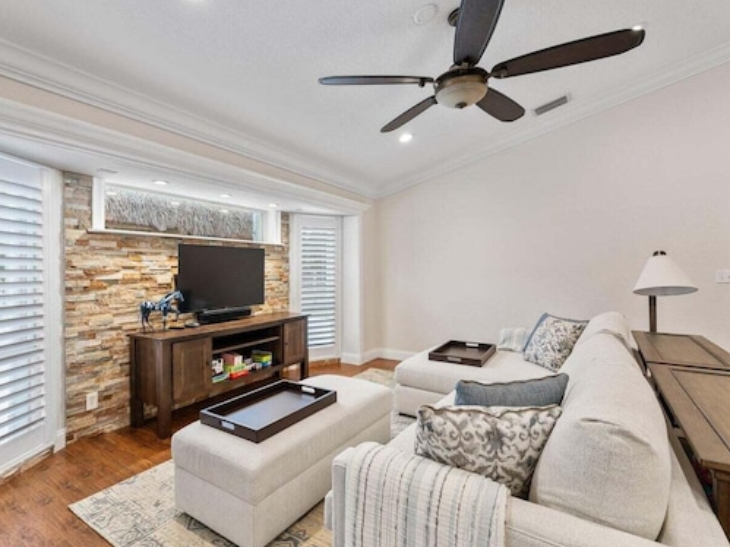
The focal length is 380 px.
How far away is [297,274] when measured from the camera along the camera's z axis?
4.91 m

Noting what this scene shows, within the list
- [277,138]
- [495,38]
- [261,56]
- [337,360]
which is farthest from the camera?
[337,360]

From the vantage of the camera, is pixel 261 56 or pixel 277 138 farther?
pixel 277 138

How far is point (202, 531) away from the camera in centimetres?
178

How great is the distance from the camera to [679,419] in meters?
1.39

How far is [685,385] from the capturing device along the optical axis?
69.9 inches

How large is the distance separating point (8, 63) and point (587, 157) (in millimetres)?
4903

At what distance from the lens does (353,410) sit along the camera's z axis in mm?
2254

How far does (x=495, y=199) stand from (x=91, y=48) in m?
4.16

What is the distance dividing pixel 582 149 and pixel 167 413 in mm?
4787

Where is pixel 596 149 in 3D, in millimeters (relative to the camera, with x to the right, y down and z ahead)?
(2382, -1292, 4316)

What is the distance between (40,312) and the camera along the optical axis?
2.39m

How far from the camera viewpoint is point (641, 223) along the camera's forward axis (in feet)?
13.6

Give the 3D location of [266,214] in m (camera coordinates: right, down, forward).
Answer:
(-1.22, -0.72, 4.56)

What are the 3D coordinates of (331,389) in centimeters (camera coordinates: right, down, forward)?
(-24, 76, 247)

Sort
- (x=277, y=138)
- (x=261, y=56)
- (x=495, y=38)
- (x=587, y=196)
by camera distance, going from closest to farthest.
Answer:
(x=261, y=56) < (x=495, y=38) < (x=277, y=138) < (x=587, y=196)

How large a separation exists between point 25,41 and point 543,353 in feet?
13.0

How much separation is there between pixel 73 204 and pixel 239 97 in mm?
1477

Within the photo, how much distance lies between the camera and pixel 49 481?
6.98ft

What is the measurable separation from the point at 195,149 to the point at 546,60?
7.92 feet

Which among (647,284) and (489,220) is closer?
(647,284)

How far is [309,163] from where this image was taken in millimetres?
4114

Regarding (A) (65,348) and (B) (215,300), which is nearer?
(A) (65,348)
